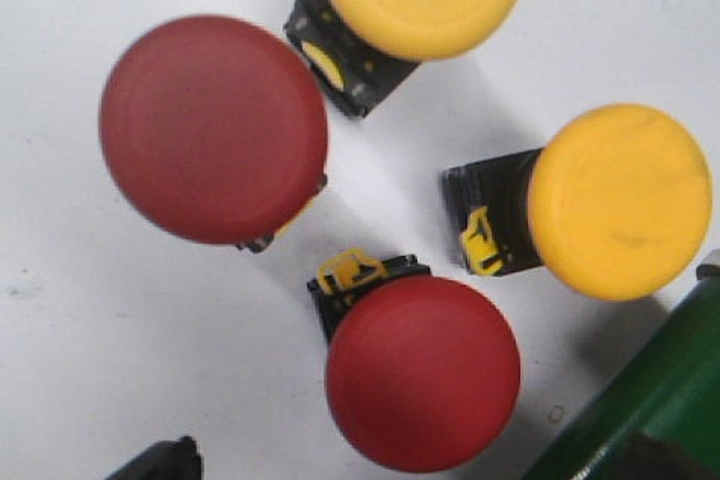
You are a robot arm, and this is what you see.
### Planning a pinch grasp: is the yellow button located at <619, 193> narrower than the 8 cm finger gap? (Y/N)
Y.

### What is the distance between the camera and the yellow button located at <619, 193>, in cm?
About 14.5 cm.

